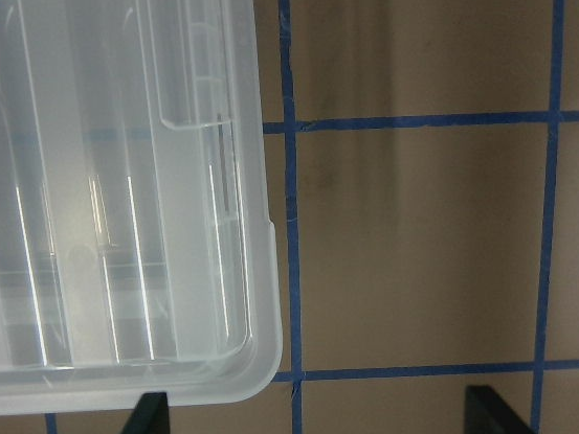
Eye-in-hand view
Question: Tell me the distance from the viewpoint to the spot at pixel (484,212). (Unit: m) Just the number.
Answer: 0.455

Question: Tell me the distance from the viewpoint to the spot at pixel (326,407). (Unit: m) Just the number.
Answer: 0.481

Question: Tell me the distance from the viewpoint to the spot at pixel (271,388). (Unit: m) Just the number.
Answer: 0.475

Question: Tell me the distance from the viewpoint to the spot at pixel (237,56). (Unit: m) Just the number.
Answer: 0.273

